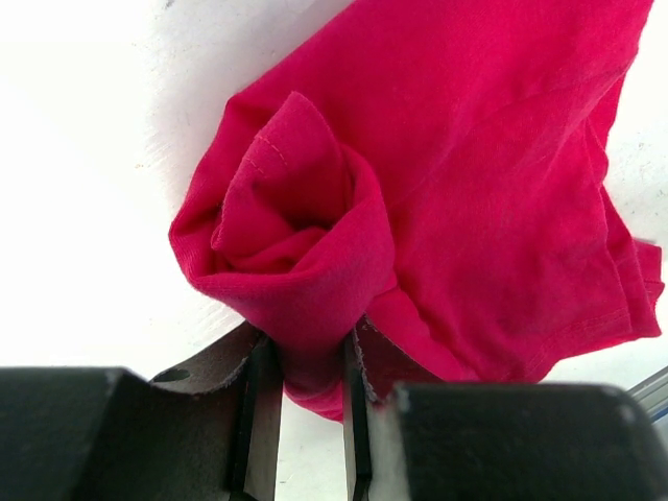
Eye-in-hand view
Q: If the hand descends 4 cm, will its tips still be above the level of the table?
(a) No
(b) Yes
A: a
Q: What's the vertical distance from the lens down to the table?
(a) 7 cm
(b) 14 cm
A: b
